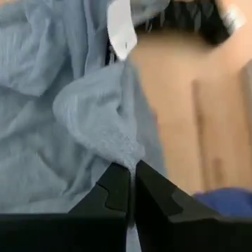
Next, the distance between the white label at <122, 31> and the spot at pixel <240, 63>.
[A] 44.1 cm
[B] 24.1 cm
B
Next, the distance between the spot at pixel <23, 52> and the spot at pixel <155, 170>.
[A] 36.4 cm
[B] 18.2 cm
B
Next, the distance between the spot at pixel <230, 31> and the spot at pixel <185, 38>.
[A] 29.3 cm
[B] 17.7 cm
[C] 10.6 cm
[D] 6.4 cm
D
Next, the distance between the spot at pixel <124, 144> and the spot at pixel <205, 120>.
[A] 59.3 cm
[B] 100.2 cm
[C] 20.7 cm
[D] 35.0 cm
C
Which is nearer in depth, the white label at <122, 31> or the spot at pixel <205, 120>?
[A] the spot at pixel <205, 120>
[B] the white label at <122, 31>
B
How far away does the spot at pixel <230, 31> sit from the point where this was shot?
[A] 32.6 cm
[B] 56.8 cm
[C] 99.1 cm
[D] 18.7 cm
A
